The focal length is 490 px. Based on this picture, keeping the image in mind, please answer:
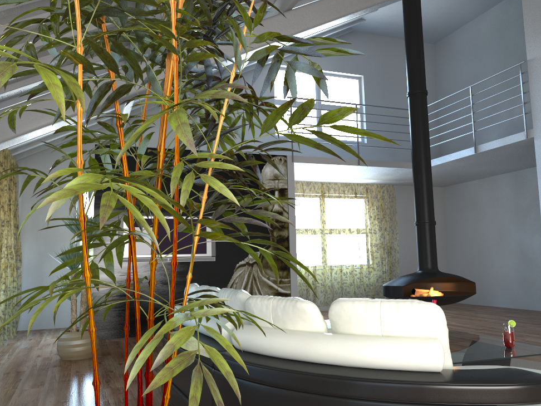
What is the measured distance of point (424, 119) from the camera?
6.07 metres

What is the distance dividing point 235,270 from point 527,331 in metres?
3.94

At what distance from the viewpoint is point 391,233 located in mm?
16467

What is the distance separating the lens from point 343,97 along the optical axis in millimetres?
10370

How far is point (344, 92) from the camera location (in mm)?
10396

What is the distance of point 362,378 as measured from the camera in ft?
6.05

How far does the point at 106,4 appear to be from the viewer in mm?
1324

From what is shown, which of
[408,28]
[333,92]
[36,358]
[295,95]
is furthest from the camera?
[333,92]

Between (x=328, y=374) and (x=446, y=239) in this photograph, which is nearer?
(x=328, y=374)

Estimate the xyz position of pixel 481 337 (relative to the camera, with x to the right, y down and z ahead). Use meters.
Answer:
(1.69, 1.08, 3.96)

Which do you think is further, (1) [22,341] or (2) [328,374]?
(1) [22,341]

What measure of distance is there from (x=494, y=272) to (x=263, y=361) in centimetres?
854

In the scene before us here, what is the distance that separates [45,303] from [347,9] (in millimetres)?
6295

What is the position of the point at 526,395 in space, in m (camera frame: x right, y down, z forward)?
(0.89, 0.67, 1.72)

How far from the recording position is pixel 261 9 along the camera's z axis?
3.58ft

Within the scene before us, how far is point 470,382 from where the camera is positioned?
1.74 metres

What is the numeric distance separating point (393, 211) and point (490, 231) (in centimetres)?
699

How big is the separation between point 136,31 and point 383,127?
9.56 metres

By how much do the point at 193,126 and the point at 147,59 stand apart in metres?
0.25

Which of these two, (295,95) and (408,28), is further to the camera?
(408,28)

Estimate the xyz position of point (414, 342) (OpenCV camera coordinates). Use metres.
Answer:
(0.54, 0.53, 1.87)

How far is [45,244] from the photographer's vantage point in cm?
786

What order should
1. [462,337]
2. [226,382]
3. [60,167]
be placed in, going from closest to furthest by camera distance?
[226,382]
[462,337]
[60,167]
